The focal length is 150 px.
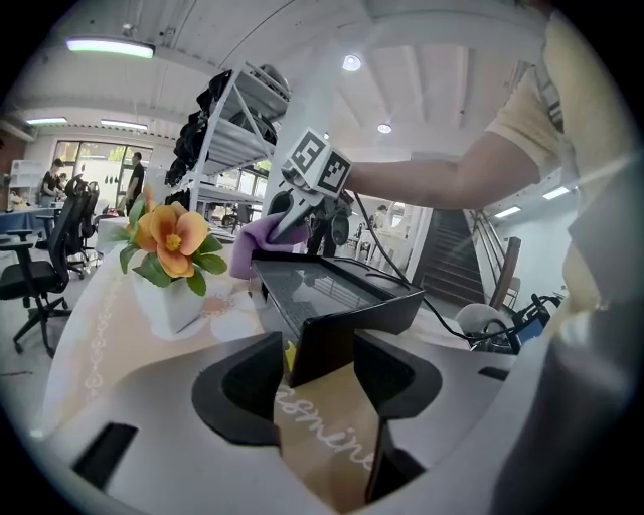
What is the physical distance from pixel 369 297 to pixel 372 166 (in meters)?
0.235

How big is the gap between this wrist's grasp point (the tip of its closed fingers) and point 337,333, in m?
0.018

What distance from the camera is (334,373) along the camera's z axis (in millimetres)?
138

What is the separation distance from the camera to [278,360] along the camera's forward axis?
8.0 centimetres

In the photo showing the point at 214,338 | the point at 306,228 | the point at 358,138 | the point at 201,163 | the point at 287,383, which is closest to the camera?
the point at 287,383

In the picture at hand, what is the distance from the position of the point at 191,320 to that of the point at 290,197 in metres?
0.240

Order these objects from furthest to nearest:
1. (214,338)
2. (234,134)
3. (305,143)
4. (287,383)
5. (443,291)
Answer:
(443,291)
(234,134)
(305,143)
(214,338)
(287,383)

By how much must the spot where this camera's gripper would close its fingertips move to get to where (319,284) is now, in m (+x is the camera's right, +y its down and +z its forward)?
(-0.007, -0.015, 0.106)

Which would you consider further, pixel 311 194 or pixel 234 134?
pixel 234 134

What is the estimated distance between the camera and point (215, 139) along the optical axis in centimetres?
83.7

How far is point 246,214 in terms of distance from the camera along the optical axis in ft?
9.697

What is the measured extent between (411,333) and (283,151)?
1.143 meters

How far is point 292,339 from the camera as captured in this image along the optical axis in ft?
0.366

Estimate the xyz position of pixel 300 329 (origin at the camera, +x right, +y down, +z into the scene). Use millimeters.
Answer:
(-14, 56, 111)

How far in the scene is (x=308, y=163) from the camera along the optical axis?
19.8cm

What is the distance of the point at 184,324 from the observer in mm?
135

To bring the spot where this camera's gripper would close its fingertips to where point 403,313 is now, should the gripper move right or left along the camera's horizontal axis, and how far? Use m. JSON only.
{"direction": "right", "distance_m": 0.117}

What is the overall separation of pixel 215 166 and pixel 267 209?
50.37 inches

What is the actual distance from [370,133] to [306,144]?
17.447 ft

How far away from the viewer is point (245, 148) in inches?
39.63

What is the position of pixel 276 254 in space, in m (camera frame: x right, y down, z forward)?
(-0.081, -0.005, 0.281)

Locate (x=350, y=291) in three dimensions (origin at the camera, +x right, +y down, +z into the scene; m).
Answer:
(0.045, 0.048, 0.211)

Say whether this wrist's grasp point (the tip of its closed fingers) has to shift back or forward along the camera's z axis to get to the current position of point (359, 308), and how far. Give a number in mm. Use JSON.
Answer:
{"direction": "forward", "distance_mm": 23}

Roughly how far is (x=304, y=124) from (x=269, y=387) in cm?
119.6

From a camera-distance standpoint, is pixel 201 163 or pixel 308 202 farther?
pixel 201 163

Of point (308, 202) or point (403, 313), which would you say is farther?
point (308, 202)

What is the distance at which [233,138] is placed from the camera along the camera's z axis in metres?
0.842
